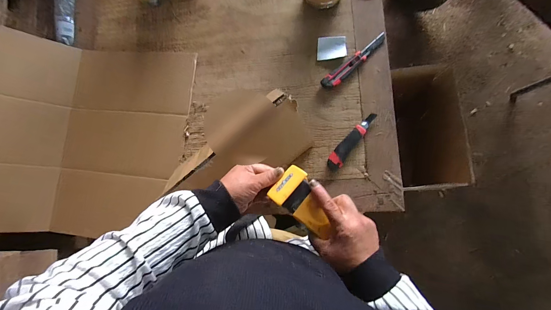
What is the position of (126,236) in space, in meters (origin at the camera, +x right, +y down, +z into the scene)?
(-0.183, 0.100, 0.296)

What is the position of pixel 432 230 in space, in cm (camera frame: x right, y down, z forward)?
(92.5, 44.5, 141.4)

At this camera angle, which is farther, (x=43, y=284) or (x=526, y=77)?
(x=526, y=77)

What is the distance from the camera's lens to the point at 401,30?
1220 millimetres

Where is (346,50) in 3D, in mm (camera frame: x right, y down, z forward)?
(194, -286, 660)

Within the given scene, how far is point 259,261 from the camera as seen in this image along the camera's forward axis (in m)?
0.26

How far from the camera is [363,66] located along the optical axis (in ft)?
2.16

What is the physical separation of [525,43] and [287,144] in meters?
1.35

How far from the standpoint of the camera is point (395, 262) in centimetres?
128.0

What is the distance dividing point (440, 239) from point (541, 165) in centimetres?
60.7

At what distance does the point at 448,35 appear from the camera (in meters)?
1.22

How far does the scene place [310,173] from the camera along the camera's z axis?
2.159ft

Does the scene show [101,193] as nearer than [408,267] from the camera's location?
Yes

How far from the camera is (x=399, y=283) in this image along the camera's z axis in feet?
1.06

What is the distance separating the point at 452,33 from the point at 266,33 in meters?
1.08

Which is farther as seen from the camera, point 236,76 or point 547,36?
point 547,36

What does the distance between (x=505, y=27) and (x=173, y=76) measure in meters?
1.53

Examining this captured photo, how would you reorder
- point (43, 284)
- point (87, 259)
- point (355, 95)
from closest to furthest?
point (43, 284)
point (87, 259)
point (355, 95)

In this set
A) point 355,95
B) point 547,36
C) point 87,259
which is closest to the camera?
point 87,259

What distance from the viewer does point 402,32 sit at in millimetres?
1216

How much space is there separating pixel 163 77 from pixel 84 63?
0.26 m

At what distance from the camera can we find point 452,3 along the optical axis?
1.20m

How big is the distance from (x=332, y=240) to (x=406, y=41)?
1.25m
